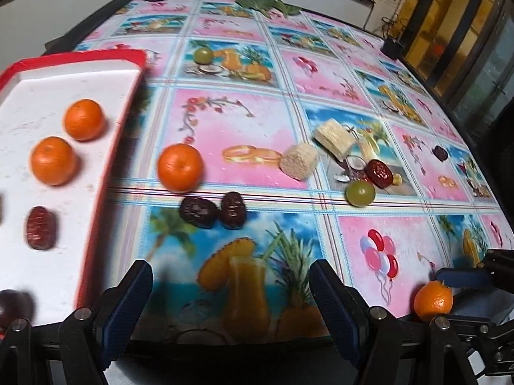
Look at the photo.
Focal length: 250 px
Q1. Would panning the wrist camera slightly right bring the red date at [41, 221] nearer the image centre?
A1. no

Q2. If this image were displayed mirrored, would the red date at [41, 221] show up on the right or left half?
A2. right

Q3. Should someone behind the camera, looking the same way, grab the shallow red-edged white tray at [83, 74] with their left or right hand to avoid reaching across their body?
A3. left

